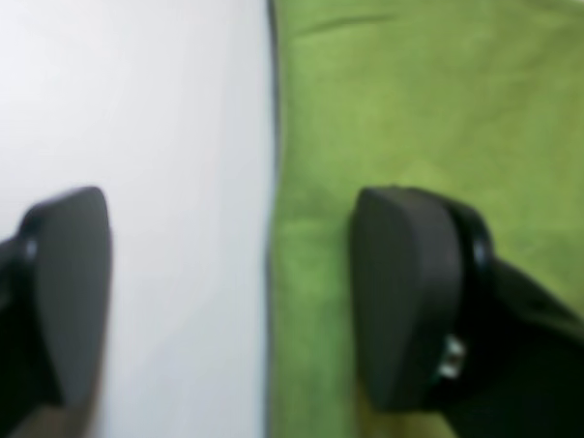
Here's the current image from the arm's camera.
Question: Camera distance of the T-shirt located at (555, 152)?
Answer: 15.6 centimeters

Question: Camera distance of the spot at pixel (7, 125)?
Answer: 12.7 centimeters

Question: Camera distance of the spot at pixel (29, 195)?
Answer: 12.6 centimeters

